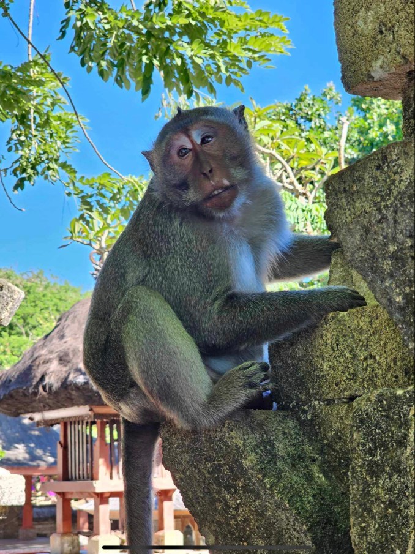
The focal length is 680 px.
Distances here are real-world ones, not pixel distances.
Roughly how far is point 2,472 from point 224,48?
4.42m

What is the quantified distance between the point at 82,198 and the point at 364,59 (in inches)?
281

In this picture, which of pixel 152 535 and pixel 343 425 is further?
pixel 152 535

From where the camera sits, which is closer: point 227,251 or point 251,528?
point 251,528

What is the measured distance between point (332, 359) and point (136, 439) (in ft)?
4.42

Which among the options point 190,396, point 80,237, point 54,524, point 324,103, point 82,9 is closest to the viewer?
point 190,396

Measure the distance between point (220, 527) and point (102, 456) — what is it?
10231mm

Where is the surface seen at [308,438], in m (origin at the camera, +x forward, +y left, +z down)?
(2.67, -0.40, 0.64)

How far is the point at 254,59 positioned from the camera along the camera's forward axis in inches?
260

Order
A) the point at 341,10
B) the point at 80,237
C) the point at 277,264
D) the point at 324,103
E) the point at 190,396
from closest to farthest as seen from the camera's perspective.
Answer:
the point at 341,10
the point at 190,396
the point at 277,264
the point at 80,237
the point at 324,103

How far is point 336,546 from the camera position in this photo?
7.95 ft

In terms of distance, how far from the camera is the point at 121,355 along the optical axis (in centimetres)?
325

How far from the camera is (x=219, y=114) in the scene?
333 centimetres

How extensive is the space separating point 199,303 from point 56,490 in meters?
11.4

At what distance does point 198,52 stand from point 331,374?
13.6 ft

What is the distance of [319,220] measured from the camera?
1124 cm

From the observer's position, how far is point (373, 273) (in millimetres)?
2115

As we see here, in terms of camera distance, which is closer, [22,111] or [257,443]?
[257,443]

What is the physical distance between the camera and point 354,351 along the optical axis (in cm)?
244

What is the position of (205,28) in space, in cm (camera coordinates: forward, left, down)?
(621, 2, -228)

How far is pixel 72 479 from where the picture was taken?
1339cm

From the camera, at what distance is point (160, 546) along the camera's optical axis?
7.84 ft

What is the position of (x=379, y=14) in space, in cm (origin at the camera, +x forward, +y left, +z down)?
(221, -56, -85)
